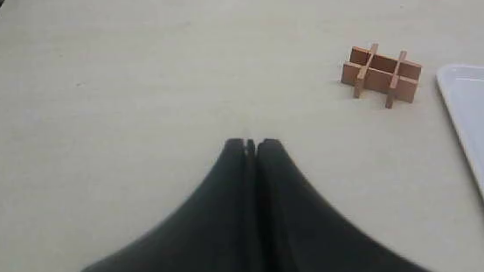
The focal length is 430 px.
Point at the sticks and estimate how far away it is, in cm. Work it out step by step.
Pixel: (379, 80)
Opposite edges: (344, 63), (417, 85)
Span in pixels = sqrt((417 - 344)**2 + (85 - 63)**2) = 76 px
True span ~ 7.6 cm
Depth = focal length * true span / span in pixels = 430 * 7.6 / 76 = 43.0 cm
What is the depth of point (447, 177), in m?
0.35
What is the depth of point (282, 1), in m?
0.61
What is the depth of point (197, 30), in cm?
54.3
